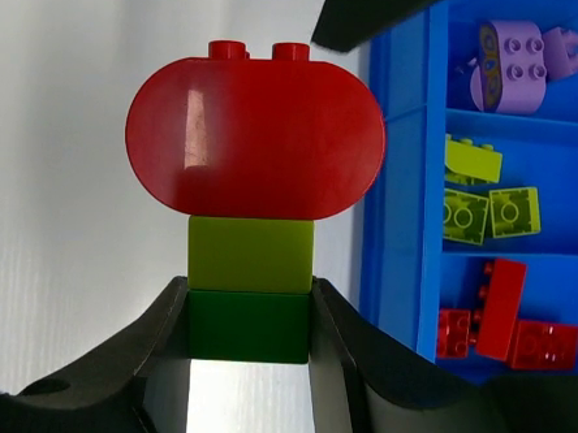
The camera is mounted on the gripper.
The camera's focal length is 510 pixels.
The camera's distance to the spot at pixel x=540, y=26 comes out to 360 mm.
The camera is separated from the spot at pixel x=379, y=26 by 168 mm.
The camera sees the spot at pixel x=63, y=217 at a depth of 290 mm.
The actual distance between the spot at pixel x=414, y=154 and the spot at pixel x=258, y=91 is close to 174 mm.
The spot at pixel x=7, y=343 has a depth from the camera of 281 mm.
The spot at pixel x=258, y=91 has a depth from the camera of 120 mm.
